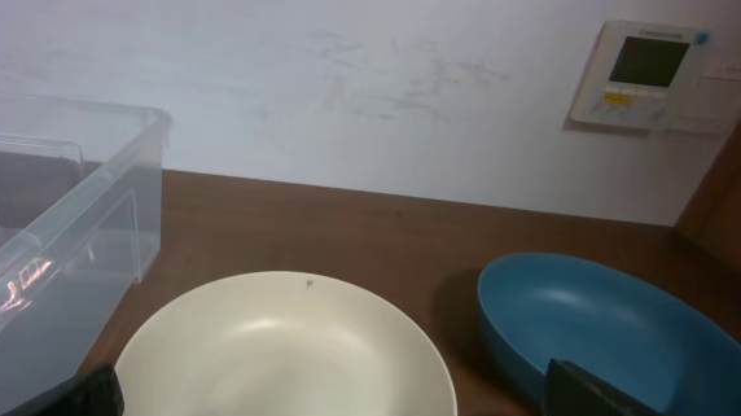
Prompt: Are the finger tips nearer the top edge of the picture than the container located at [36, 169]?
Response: No.

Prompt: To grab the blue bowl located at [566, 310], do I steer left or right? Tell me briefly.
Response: Hmm, right.

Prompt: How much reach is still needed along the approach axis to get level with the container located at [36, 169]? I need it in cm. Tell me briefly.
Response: It's 32.7 centimetres.

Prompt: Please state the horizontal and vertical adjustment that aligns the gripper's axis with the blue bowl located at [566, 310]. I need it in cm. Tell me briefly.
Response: It's 23.8 centimetres to the right and 17.0 centimetres down.

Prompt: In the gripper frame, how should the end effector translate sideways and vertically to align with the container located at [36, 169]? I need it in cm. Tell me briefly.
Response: You'd move 28.5 centimetres to the left and 4.4 centimetres down.

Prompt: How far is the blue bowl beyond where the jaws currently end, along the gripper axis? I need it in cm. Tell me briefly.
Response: Around 27.2 centimetres to go.

